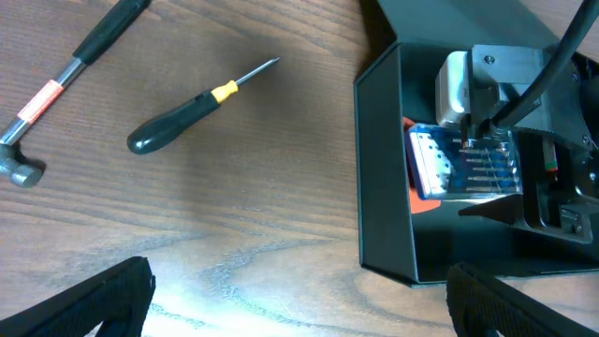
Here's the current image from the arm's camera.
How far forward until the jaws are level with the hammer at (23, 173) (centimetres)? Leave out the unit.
12.0
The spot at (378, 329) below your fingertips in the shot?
yes
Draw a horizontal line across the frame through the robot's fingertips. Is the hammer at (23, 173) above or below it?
above
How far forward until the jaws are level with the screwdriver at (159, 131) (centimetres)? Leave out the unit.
15.6
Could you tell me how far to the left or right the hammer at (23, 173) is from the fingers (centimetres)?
left by 19.8
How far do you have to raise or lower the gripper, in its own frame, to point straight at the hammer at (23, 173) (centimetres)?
down by 2.5
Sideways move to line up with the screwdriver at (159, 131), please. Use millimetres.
left by 111
